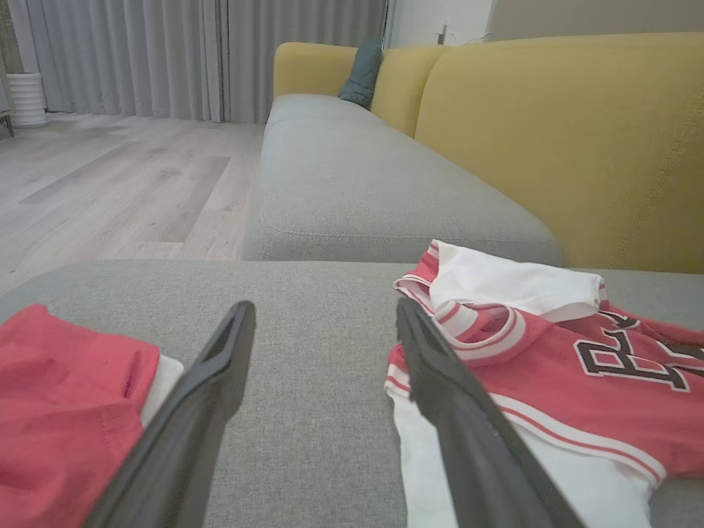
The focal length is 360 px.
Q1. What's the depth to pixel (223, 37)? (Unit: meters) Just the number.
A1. 3.085

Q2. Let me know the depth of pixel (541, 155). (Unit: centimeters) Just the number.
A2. 78.9

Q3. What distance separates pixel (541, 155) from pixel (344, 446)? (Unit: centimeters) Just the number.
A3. 79.0

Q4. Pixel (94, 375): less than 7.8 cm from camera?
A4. no

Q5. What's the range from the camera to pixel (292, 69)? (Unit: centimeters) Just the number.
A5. 251.3

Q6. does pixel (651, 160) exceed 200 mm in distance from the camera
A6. yes

